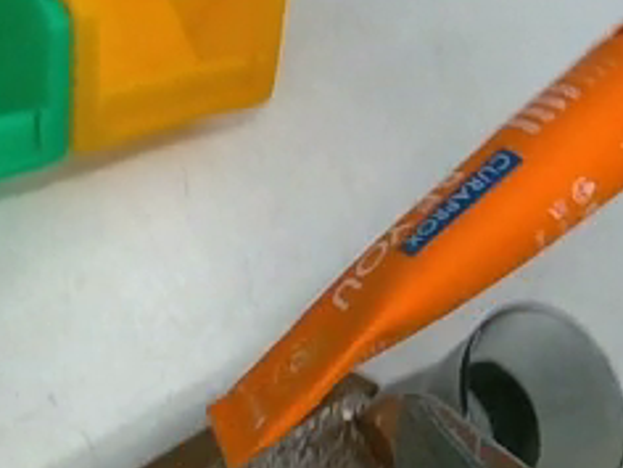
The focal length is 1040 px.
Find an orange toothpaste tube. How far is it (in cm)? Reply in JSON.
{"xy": [592, 130], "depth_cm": 21.6}
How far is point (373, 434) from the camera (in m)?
0.406
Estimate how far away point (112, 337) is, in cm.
47.9
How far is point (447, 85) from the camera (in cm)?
64.0
